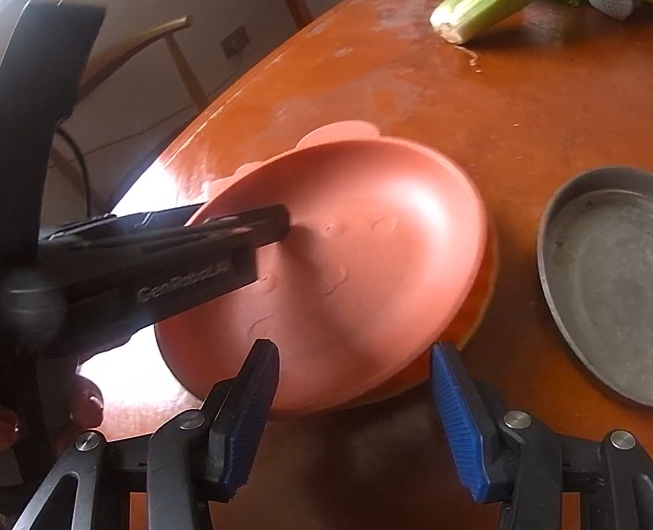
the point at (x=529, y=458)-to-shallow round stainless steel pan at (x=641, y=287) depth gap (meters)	0.081
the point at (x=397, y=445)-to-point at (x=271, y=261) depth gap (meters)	0.042
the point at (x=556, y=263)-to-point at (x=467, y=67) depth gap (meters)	0.100
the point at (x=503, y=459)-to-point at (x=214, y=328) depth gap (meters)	0.098
